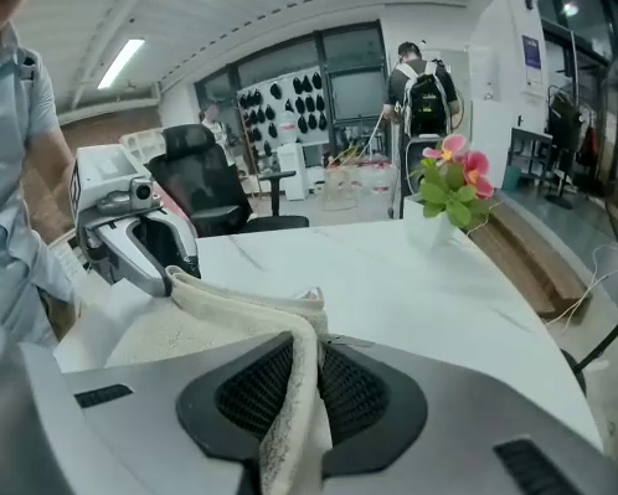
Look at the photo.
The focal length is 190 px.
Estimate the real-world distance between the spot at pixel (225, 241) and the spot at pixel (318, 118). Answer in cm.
310.9
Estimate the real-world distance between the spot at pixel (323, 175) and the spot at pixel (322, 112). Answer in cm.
107.4
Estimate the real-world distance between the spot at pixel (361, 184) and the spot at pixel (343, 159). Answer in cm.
55.1
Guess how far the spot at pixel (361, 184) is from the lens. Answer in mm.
2422
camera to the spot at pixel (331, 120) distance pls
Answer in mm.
2613
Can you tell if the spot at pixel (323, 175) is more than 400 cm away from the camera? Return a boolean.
False
